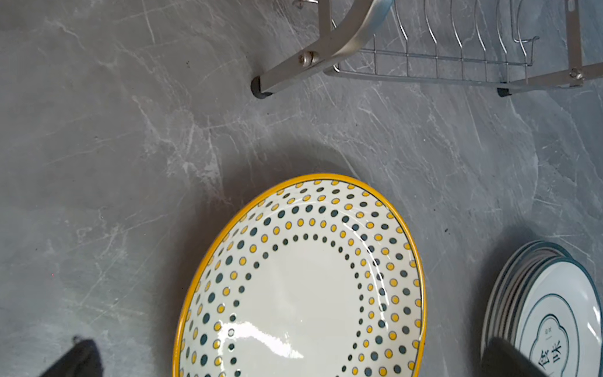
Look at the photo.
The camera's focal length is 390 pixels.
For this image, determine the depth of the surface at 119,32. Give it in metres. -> around 0.234 metres
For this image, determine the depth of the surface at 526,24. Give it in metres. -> around 0.474 metres
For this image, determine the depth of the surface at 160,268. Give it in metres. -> around 0.259 metres
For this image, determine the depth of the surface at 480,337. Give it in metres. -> around 0.436 metres
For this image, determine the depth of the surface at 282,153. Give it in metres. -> around 0.302 metres
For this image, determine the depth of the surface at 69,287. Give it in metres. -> around 0.232 metres
